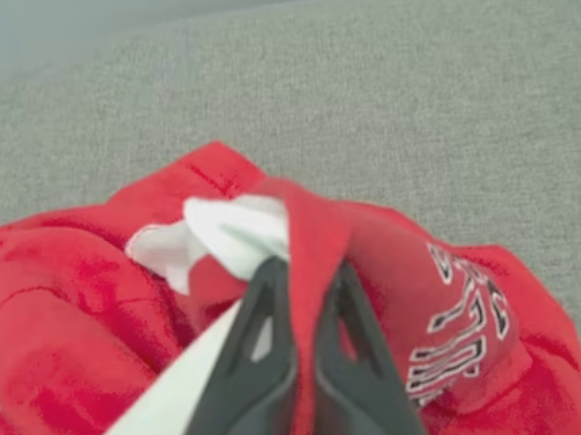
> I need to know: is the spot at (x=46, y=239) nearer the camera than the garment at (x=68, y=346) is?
No.
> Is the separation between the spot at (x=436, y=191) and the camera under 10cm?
No.
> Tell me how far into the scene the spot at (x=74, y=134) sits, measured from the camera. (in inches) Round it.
13
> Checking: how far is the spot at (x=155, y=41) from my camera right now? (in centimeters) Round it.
37
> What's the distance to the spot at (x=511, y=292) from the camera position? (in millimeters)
227
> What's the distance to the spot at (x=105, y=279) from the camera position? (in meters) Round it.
0.21
